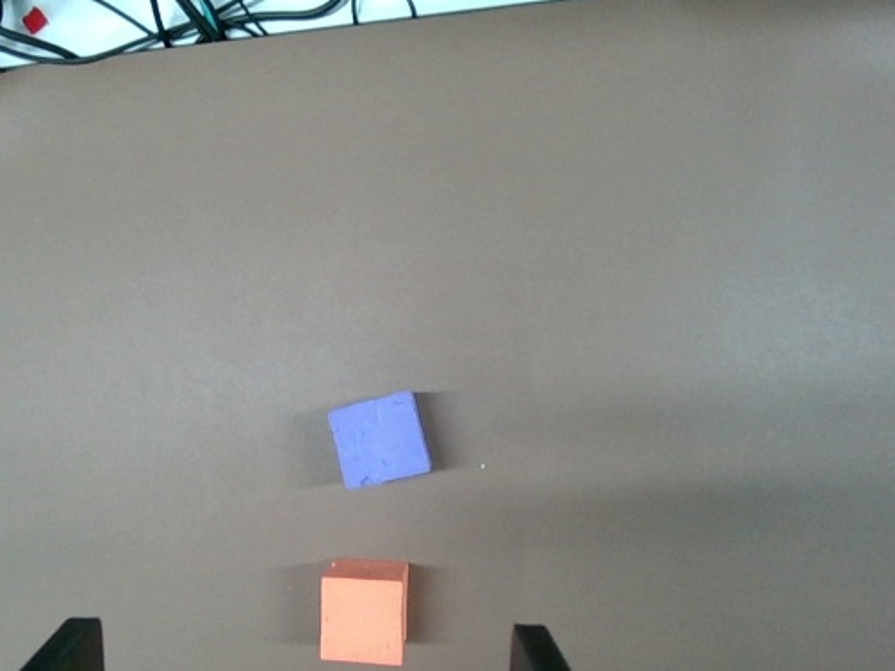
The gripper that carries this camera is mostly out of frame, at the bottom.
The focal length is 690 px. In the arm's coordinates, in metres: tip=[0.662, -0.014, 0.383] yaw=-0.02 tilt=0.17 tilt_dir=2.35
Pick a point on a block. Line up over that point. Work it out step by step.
Block: at (364, 591)
Spot straight below the gripper: (401, 495)
Offset right in the image: about -0.025 m
Offset up in the image: about -0.062 m
Image right, in the arm's axes = (cos(yaw), sin(yaw)) = (cos(-0.02), sin(-0.02)) = (1.000, -0.020)
Image up, in the arm's axes = (-sin(yaw), cos(yaw)) = (0.020, 1.000)
Move = offset right * image right + offset up * image up = -0.025 * (1.000, -0.020) + (-0.062) * (0.020, 1.000) = (-0.026, -0.061) m
New position = tip + move = (0.662, -0.014) + (-0.026, -0.061) = (0.636, -0.075) m
Distance to move = sqrt((-0.026)^2 + (-0.061)^2) = 0.066 m
Lined up before moving (within 0.02 m)? 0.066 >= 0.02, so no
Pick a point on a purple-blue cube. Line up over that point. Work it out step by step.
Purple-blue cube: at (378, 438)
Spot straight below the gripper: (401, 495)
Offset right in the image: about -0.012 m
Offset up in the image: about 0.047 m
Image right, in the arm's axes = (cos(yaw), sin(yaw)) = (cos(-0.02), sin(-0.02)) = (1.000, -0.020)
Image up, in the arm's axes = (-sin(yaw), cos(yaw)) = (0.020, 1.000)
Move = offset right * image right + offset up * image up = -0.012 * (1.000, -0.020) + 0.047 * (0.020, 1.000) = (-0.011, 0.047) m
New position = tip + move = (0.662, -0.014) + (-0.011, 0.047) = (0.651, 0.033) m
Distance to move = sqrt((-0.011)^2 + 0.047^2) = 0.048 m
Lined up before moving (within 0.02 m)? 0.048 >= 0.02, so no
